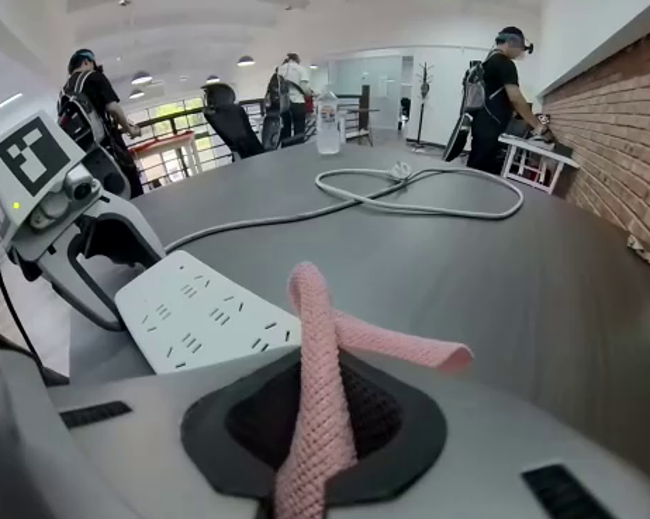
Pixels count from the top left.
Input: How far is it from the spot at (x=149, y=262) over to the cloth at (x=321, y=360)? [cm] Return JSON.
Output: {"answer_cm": 22.0}
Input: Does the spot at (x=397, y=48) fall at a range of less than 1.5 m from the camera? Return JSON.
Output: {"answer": false}
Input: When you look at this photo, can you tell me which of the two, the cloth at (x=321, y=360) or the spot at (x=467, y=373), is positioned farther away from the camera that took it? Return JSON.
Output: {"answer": "spot at (x=467, y=373)"}
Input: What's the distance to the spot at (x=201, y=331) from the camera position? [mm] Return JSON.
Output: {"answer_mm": 128}
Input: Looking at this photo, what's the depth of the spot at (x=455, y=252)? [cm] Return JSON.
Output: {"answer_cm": 22.7}
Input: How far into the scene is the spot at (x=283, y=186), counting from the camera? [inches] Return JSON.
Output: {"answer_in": 15.7}
